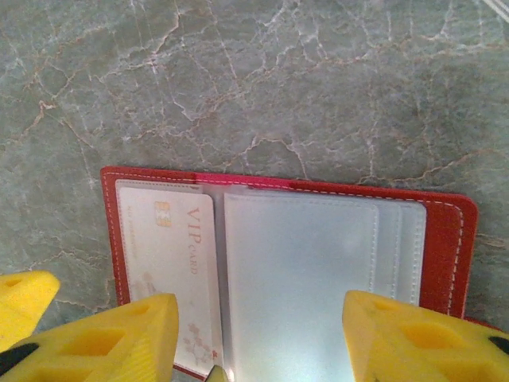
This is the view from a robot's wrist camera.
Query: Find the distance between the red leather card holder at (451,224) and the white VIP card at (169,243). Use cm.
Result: 11.1
